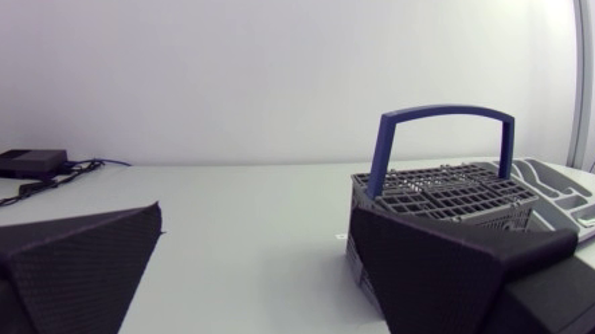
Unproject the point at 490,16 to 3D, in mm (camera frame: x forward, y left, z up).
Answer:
(778, -670, 469)

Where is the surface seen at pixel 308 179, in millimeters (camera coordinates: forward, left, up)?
(707, -25, -28)

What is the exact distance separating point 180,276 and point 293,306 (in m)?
0.147

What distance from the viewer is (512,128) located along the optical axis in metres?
0.326

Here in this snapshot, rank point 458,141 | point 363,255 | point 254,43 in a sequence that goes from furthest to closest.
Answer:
point 458,141 > point 254,43 > point 363,255

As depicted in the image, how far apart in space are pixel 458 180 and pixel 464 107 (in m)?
0.095

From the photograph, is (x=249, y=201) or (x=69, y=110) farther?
(x=69, y=110)

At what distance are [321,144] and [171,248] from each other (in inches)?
20.16

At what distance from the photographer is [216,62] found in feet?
2.309

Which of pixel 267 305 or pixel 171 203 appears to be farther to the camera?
pixel 171 203

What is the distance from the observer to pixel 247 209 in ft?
1.799

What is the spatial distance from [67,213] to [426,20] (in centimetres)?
100.4

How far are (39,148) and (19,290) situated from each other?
97.5 centimetres

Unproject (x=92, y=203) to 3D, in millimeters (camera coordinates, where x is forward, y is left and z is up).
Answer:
(509, 407, -84)

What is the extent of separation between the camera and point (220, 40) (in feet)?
2.256

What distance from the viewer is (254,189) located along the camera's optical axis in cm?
63.8

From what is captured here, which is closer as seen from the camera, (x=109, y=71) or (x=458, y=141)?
(x=109, y=71)

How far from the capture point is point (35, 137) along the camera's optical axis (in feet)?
2.192

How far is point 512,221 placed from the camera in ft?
1.023

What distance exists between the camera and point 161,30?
651 millimetres

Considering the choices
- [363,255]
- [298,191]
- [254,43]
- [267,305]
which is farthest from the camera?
[254,43]

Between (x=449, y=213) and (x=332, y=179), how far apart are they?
1.449 feet

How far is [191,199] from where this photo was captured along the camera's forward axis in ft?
1.893
